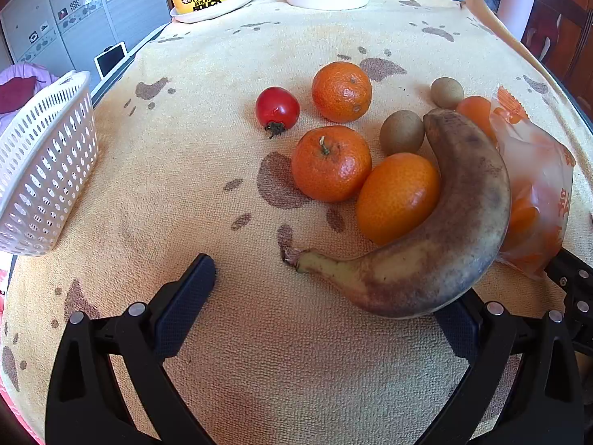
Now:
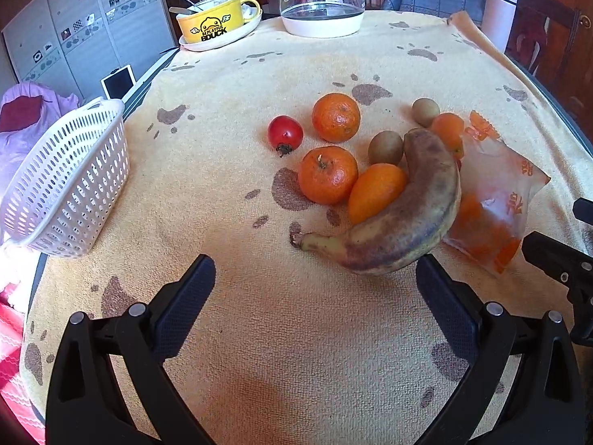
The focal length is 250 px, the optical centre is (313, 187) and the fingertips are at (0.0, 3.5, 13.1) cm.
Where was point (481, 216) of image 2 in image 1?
[532, 222]
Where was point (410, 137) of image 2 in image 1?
[437, 120]
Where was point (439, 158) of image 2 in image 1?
[486, 157]
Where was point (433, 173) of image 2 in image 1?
[483, 179]
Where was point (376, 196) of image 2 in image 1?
[399, 199]
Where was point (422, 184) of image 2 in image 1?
[470, 194]
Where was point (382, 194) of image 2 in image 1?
[408, 198]
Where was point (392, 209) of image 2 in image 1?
[434, 233]
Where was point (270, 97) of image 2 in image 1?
[262, 68]
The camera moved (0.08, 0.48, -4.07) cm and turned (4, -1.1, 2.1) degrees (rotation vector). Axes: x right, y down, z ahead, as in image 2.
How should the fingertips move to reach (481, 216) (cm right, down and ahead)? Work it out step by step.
Match in image 1: (532, 222)
Lens distortion: too large to triangulate
Depth ≈ 11.5 cm
Right of the camera ≈ 9.3 cm
Down from the camera ≈ 1.6 cm
Offset = (right, down, depth) - fingertips = (9.3, 1.6, 11.5) - (0.0, 3.5, 13.1) = (9.3, -1.9, -1.6) cm
Between the fingers? no
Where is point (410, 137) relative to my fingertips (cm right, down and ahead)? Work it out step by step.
Match in image 1: (437, 120)
Lens distortion: too large to triangulate
Depth ≈ 15.6 cm
Right of the camera ≈ 6.5 cm
Down from the camera ≈ -3.3 cm
Offset = (right, down, depth) - fingertips = (6.5, -3.3, 15.6) - (0.0, 3.5, 13.1) = (6.5, -6.8, 2.5) cm
Between the fingers? no
